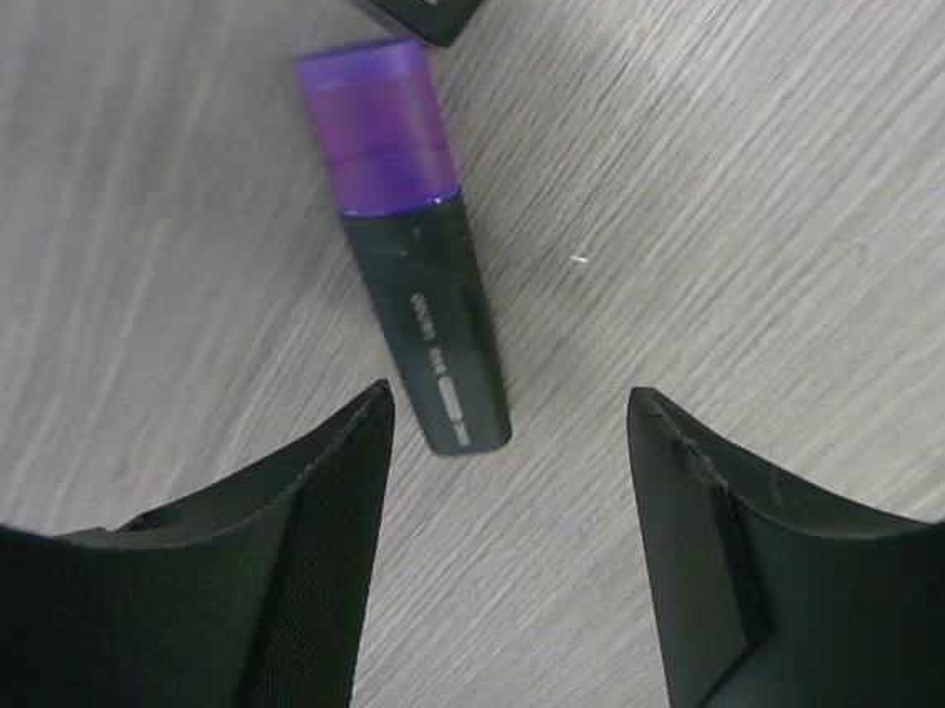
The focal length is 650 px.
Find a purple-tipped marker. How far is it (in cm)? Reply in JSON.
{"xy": [369, 91], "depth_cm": 12.3}
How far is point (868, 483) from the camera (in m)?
0.203
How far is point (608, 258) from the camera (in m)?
0.160
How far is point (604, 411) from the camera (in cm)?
18.5
